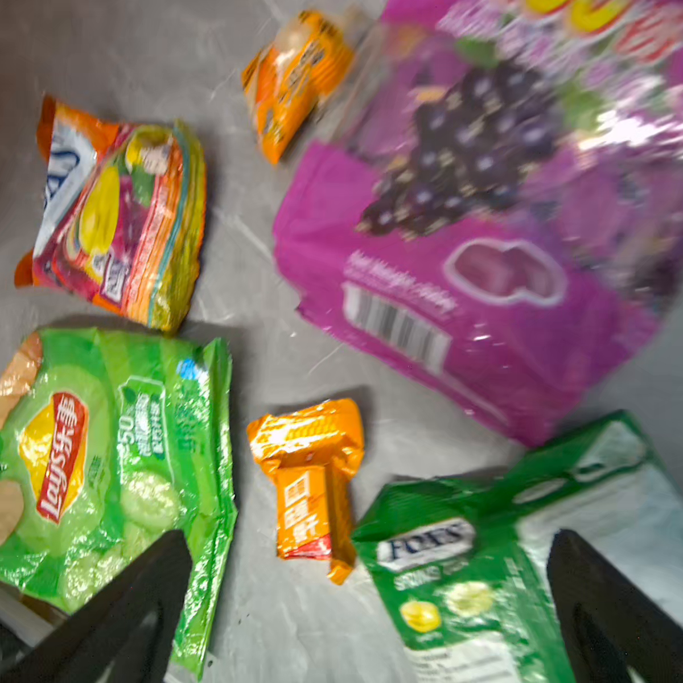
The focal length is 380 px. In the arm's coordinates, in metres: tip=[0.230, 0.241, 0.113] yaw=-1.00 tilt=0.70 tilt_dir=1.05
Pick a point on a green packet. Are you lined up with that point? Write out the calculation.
Green packet: at (450, 539)
Going straight down, the gripper lands at: (443, 475)
Gap right in the image ≈ 0.007 m
Gap up in the image ≈ -0.021 m
Image right, in the arm's axes = (cos(yaw), sin(yaw)) = (cos(-1.00), sin(-1.00)) = (0.540, -0.841)
Image up, in the arm's axes = (-sin(yaw), cos(yaw)) = (0.841, 0.540)
Move = gap right · image right + gap up · image up = 0.007 · (0.540, -0.841) + (-0.021) · (0.841, 0.540) = (-0.014, -0.017) m
Target = tip + move = (0.230, 0.241) + (-0.014, -0.017) = (0.216, 0.224) m
Length of the move = √((-0.014)² + (-0.017)²) = 0.022 m
Lined up (within 0.02 m)? 0.022 ≥ 0.02, so no
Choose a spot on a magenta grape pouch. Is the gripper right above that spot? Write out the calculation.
Magenta grape pouch: at (492, 223)
Going straight down, the gripper lands at: (443, 475)
Gap right in the image ≈ 0.030 m
Gap up in the image ≈ 0.093 m
Image right, in the arm's axes = (cos(yaw), sin(yaw)) = (cos(-1.00), sin(-1.00)) = (0.540, -0.841)
Image up, in the arm's axes = (-sin(yaw), cos(yaw)) = (0.841, 0.540)
Move = gap right · image right + gap up · image up = 0.030 · (0.540, -0.841) + 0.093 · (0.841, 0.540) = (0.094, 0.025) m
Target = tip + move = (0.230, 0.241) + (0.094, 0.025) = (0.324, 0.266) m
Length of the move = √(0.094² + 0.025²) = 0.097 m
Lined up (within 0.02 m)? 0.097 ≥ 0.02, so no
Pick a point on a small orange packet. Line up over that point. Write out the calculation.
Small orange packet: at (309, 444)
Going straight down, the gripper lands at: (443, 475)
Gap right in the image ≈ -0.069 m
Gap up in the image ≈ 0.011 m
Image right, in the arm's axes = (cos(yaw), sin(yaw)) = (cos(-1.00), sin(-1.00)) = (0.540, -0.841)
Image up, in the arm's axes = (-sin(yaw), cos(yaw)) = (0.841, 0.540)
Move = gap right · image right + gap up · image up = -0.069 · (0.540, -0.841) + 0.011 · (0.841, 0.540) = (-0.028, 0.064) m
Target = tip + move = (0.230, 0.241) + (-0.028, 0.064) = (0.202, 0.305) m
Length of the move = √((-0.028)² + 0.064²) = 0.070 m
Lined up before the move (within 0.02 m)? 0.070 ≥ 0.02, so no
